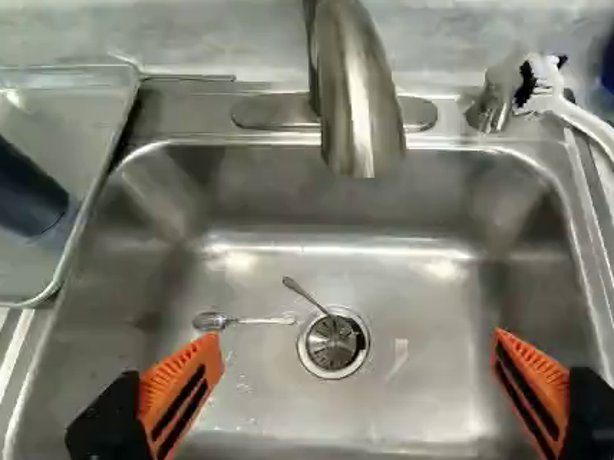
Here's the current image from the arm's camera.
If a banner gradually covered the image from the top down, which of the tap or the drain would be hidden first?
the tap

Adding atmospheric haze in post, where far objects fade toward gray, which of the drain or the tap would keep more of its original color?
the tap

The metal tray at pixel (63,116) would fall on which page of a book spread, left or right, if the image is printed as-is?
left

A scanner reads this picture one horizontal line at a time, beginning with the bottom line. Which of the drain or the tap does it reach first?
the drain

